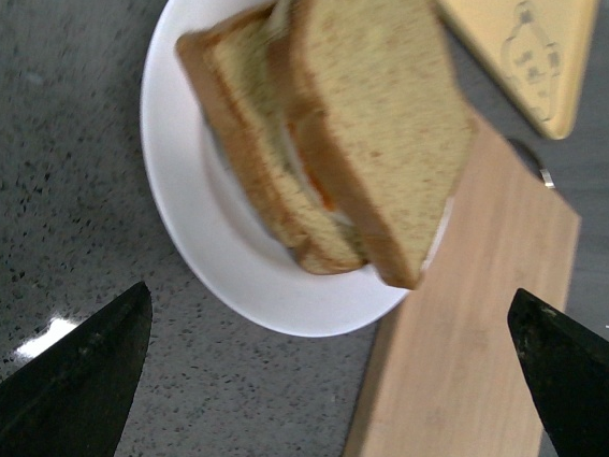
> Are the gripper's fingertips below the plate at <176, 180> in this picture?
yes
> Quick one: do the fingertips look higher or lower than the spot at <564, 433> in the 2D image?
higher
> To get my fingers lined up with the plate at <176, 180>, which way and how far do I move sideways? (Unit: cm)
left 5.2
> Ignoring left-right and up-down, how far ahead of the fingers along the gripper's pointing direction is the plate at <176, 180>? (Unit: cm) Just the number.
7.7
